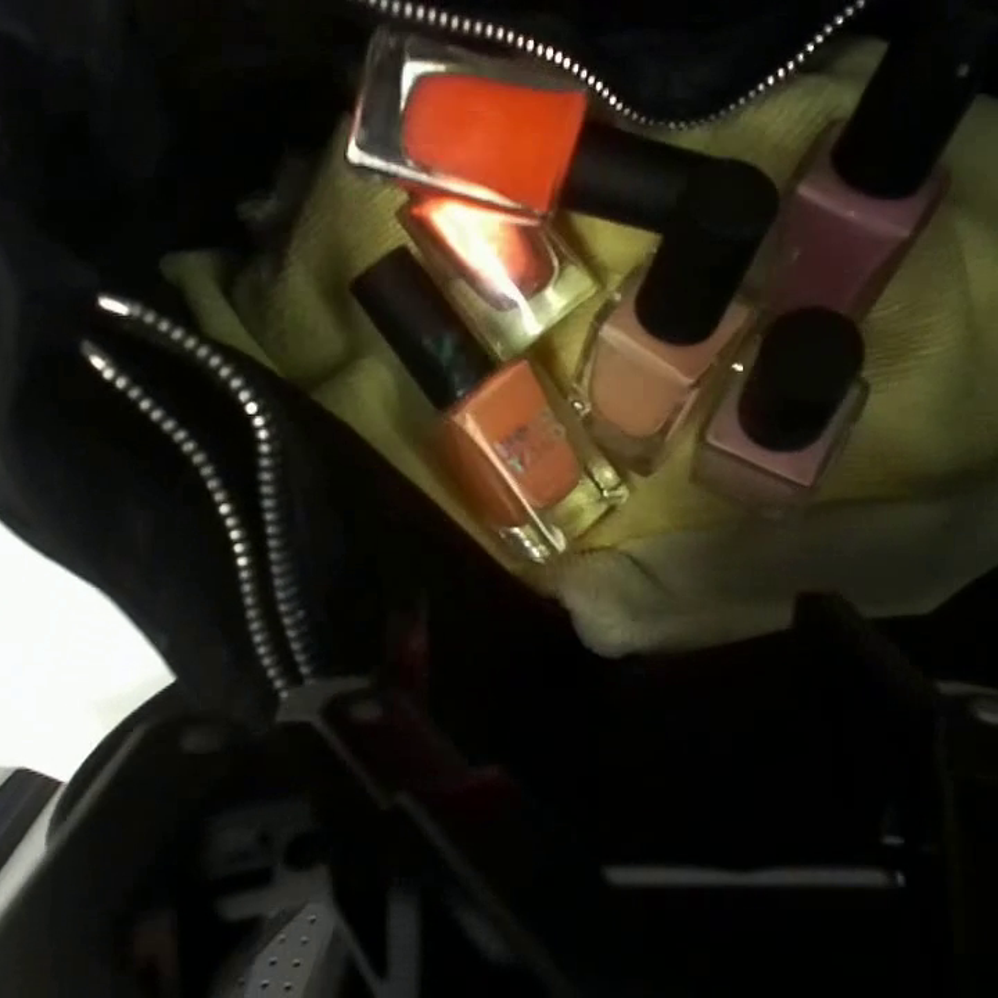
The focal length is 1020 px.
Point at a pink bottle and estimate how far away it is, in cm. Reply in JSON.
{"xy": [868, 191], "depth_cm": 19.0}
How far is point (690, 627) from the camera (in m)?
0.25
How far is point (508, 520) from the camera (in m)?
0.24
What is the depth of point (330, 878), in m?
0.12
